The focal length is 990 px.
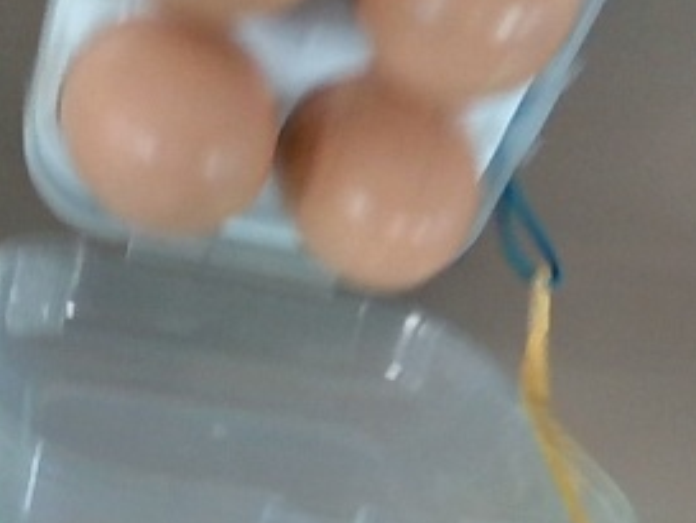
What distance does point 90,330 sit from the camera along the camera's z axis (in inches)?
8.94

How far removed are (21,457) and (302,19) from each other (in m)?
0.10

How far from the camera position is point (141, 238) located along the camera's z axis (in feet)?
0.77

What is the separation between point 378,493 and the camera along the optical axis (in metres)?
0.23

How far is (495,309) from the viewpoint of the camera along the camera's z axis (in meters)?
0.29

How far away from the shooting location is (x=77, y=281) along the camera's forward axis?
0.23 metres

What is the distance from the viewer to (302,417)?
0.785ft

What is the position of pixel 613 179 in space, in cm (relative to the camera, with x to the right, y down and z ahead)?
(7.0, -2.1, 27.1)

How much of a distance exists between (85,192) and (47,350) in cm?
3.7

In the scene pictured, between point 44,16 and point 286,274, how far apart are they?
0.279 feet

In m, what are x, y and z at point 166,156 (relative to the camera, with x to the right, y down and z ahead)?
(-0.035, -0.020, 0.188)

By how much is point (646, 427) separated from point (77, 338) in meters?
0.20

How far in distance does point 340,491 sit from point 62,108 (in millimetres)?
102

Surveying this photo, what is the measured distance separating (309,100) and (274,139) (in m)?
0.01

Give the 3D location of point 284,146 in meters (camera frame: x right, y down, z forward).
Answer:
(-0.014, -0.024, 0.211)

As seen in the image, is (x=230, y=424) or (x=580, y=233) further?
(x=580, y=233)

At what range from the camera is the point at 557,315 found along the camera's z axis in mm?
296

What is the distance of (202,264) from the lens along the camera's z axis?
0.24 meters

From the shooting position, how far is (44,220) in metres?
0.24
